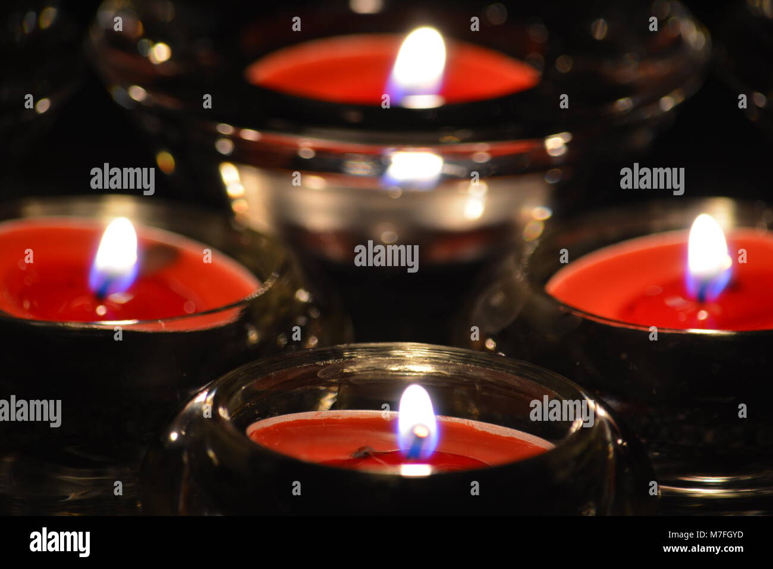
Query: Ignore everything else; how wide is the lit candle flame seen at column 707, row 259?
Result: Approximately 0.6 centimeters
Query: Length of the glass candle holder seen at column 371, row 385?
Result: Approximately 5.4 centimeters
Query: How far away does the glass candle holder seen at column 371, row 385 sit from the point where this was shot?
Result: Approximately 21.6 centimeters
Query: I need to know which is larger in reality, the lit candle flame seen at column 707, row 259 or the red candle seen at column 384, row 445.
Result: The red candle
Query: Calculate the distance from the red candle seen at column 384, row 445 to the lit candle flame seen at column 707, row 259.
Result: Approximately 6.6 centimeters
